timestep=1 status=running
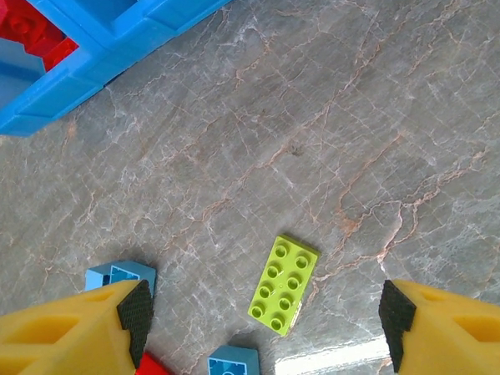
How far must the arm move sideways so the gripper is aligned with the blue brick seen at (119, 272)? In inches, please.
left 4.7

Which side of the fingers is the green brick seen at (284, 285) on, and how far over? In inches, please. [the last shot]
right 0.5

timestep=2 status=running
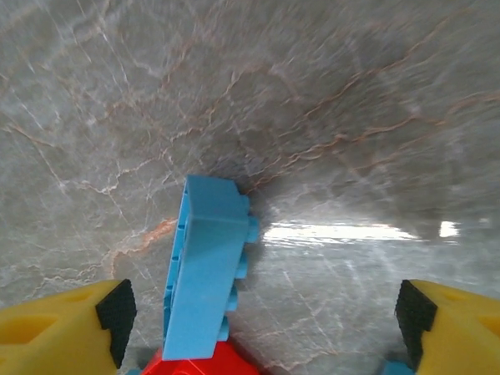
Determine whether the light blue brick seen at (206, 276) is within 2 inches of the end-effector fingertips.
Yes.

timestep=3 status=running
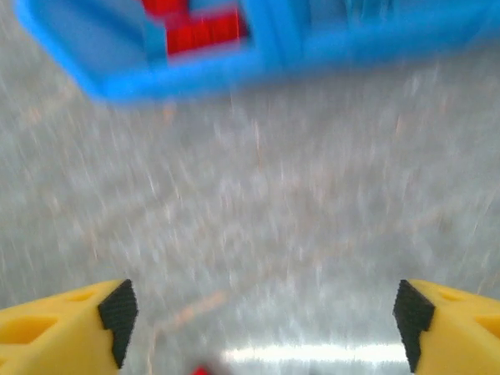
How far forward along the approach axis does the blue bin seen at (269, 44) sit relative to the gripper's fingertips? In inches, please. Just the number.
5.6

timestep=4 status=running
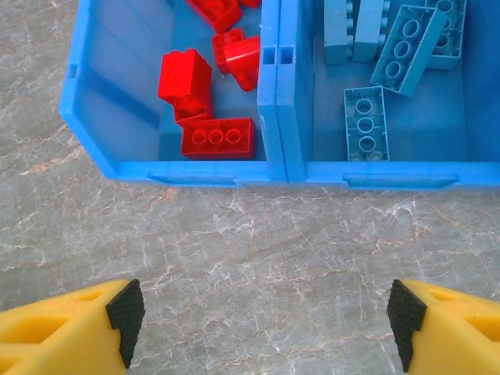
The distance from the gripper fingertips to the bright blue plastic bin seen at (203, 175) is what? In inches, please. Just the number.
6.7

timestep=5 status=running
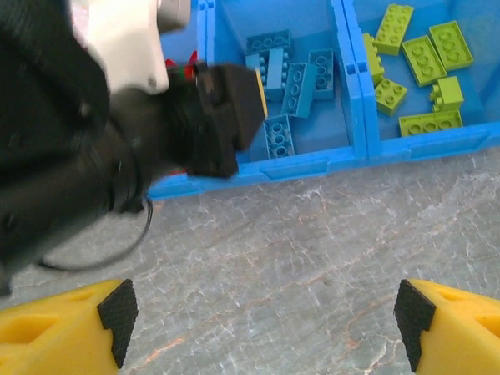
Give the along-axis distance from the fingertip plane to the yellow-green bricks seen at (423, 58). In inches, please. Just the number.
13.9

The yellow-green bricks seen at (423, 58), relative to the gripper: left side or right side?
right

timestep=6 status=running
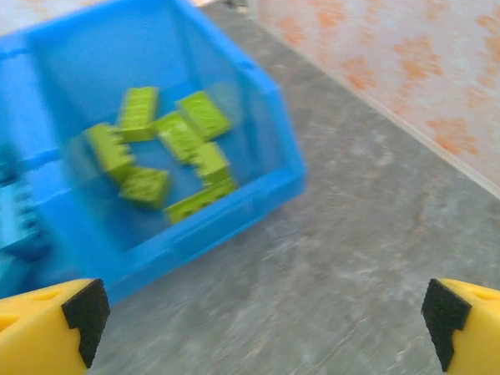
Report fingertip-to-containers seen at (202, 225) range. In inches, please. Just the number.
5.6

